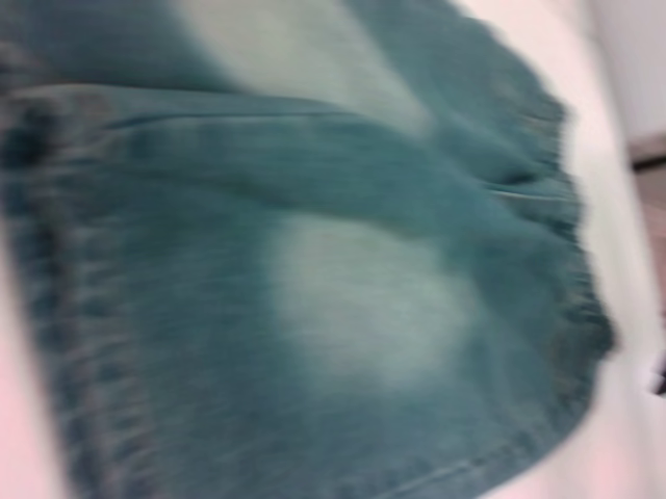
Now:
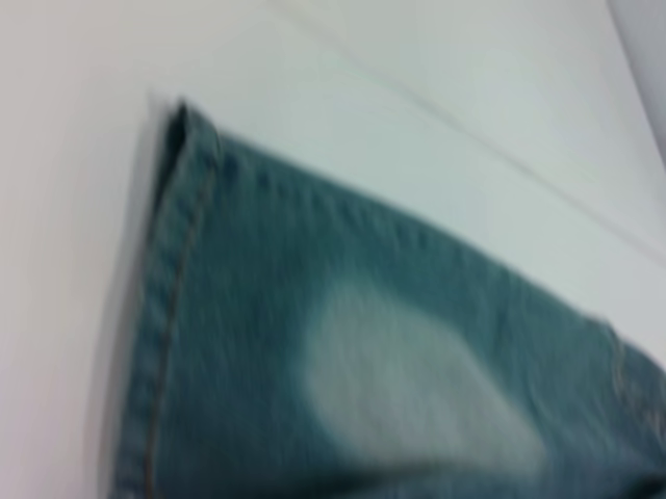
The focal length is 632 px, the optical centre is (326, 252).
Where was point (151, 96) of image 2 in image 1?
out of view
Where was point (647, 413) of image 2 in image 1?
[524, 120]
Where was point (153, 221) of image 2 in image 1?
out of view
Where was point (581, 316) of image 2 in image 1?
[470, 19]
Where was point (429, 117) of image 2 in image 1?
out of view
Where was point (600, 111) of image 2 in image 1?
out of view
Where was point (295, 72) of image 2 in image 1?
out of view
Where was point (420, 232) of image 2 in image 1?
out of view
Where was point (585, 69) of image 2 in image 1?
out of view
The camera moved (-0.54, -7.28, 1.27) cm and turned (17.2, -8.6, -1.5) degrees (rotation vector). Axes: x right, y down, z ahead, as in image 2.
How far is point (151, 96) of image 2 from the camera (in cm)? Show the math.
In image 1: out of view, so can't triangulate
Depth by eye ≈ 26.5 cm
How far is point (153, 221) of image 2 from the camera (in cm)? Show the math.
In image 1: out of view, so can't triangulate
Depth by eye ≈ 24.1 cm
